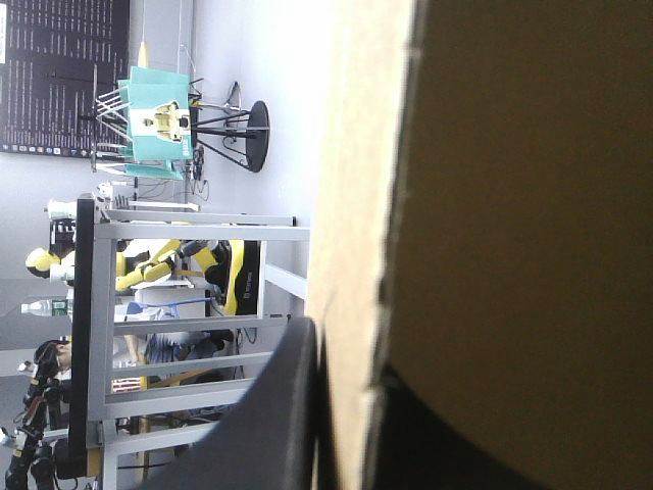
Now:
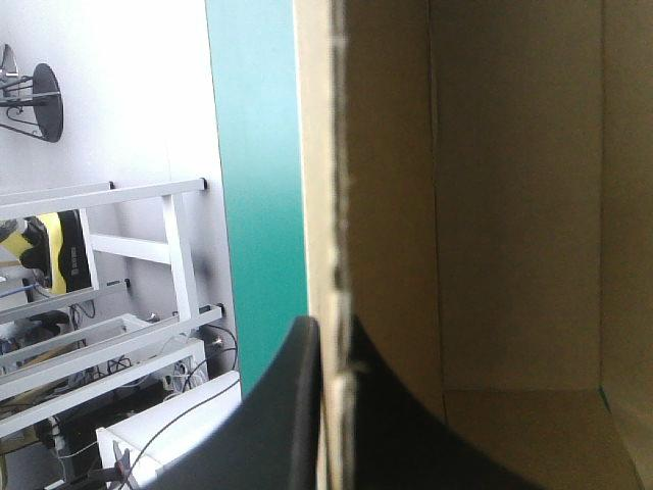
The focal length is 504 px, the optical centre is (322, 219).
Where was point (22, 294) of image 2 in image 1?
[202, 305]
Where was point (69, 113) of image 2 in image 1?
[272, 148]
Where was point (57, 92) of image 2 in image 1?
[266, 127]
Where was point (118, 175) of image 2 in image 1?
[301, 212]
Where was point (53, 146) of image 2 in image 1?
[254, 175]
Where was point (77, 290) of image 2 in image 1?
[244, 315]
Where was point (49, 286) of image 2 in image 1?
[223, 304]
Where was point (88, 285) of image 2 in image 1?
[254, 312]
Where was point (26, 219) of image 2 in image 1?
[217, 240]
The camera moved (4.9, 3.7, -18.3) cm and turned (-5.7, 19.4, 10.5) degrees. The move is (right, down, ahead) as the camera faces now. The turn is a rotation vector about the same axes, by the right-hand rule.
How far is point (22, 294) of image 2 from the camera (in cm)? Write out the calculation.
In image 1: (202, 305)
Lens distortion: small
With the camera's turn undone = (202, 305) rotated by (5.7, -19.4, -10.5) degrees = (19, 303)
Shift in y = 303 − 294 = 9 px, too small to triangulate
Estimated depth ≈ 360.3 cm
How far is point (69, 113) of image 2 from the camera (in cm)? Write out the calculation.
In image 1: (272, 148)
Lens distortion: small
With the camera's turn undone = (272, 148) rotated by (5.7, -19.4, -10.5) degrees = (65, 114)
Shift in x = 65 − 69 = -4 px, too small to triangulate
Estimated depth ≈ 311.6 cm
